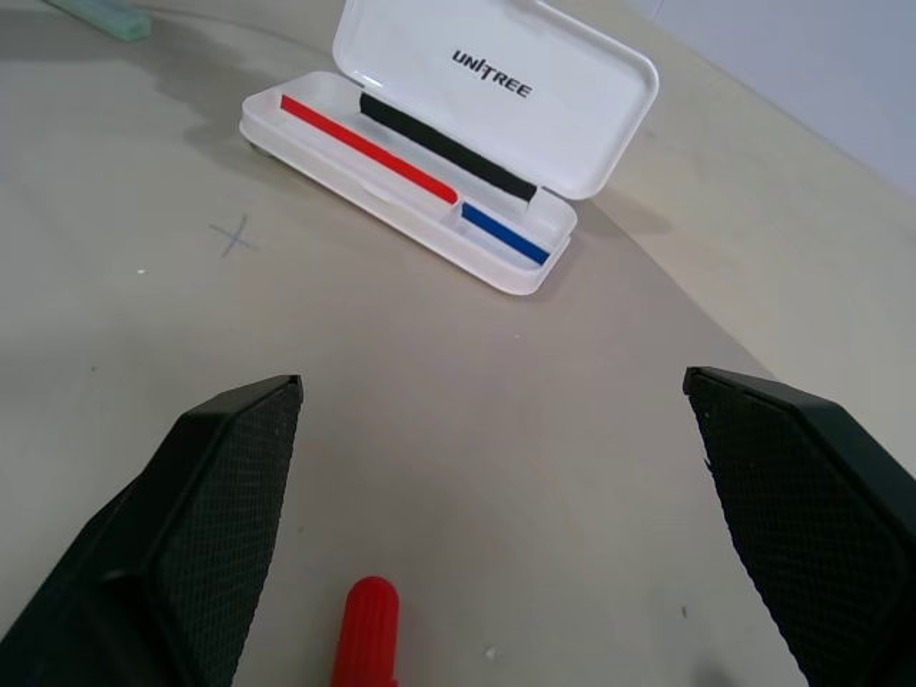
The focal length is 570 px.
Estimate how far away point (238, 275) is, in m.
0.247
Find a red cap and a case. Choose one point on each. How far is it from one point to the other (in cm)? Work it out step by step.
Red cap: pixel (368, 633), depth ≈ 15.1 cm
Case: pixel (445, 129), depth ≈ 32.4 cm
Gap in the image plane ≈ 20.2 cm
Depth gap = 32.4 − 15.1 = 17.3 cm
Total distance = √(gap in the image plane² + depth gap²) = √(20.2² + 17.3²) = 26.6 cm
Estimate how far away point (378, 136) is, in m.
0.334
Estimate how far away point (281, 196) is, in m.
0.290
